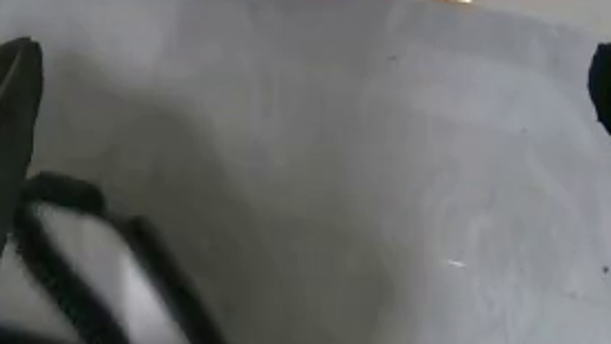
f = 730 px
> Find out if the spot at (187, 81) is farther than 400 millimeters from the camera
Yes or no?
yes
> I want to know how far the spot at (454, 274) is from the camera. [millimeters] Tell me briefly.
In camera coordinates, the spot at (454, 274) has a depth of 709 millimeters.
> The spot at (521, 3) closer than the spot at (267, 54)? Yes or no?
yes
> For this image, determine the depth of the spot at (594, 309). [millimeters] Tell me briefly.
The camera sees the spot at (594, 309) at a depth of 693 millimeters.
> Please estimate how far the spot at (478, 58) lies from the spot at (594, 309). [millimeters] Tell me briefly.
Measured in 3D, the distance from the spot at (478, 58) to the spot at (594, 309) is 251 millimeters.
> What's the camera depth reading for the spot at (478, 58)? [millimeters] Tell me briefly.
From the lens, the spot at (478, 58) is about 696 millimeters away.
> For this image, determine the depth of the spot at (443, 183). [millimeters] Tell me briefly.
The range from the camera to the spot at (443, 183) is 705 millimeters.
